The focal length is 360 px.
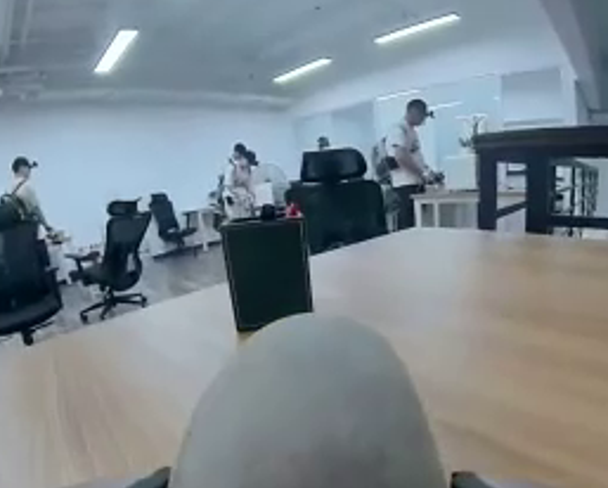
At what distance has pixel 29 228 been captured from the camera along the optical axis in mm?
2189

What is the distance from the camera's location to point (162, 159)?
5.936 meters

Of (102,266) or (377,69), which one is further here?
(377,69)

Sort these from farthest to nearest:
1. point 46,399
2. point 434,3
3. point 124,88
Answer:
point 124,88 → point 434,3 → point 46,399

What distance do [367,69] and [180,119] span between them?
324.9cm

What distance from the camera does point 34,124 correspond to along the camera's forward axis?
464.1cm

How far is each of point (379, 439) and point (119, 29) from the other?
15.009 feet

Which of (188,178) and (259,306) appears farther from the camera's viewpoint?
(188,178)

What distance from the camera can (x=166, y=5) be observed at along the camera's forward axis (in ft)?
13.937

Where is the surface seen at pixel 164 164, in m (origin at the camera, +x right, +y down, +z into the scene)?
(-2.384, -1.395, 5.966)

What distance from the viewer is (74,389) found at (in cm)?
28.8

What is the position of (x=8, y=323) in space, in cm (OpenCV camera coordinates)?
(-190.8, 44.9, 189.1)

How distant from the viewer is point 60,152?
16.087 ft

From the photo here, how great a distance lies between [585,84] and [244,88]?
559.8cm

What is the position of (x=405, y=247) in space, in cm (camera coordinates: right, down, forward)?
(22.0, 0.5, 76.0)

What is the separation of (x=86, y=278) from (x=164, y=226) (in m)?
3.076

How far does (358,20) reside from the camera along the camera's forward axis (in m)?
5.271

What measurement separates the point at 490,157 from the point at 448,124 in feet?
15.331

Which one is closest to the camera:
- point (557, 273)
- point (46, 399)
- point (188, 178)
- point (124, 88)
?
point (46, 399)

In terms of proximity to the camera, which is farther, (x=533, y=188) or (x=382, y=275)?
(x=533, y=188)

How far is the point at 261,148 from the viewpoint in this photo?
675.1 cm

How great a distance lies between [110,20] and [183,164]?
2.593 meters

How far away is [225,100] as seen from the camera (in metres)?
6.442
